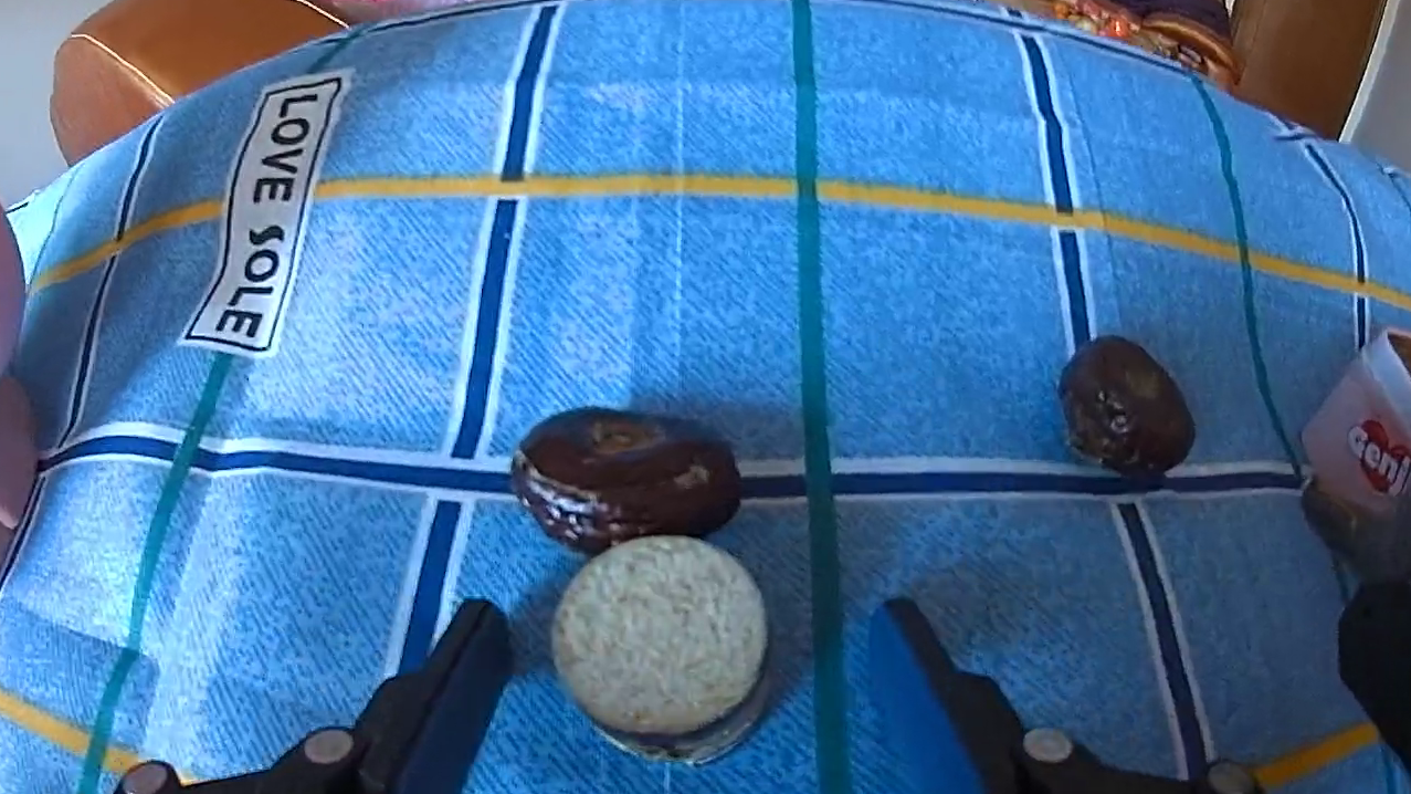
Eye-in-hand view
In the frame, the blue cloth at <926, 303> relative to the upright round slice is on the right.
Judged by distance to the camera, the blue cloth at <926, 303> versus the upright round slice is farther.
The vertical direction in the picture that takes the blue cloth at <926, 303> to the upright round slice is down.
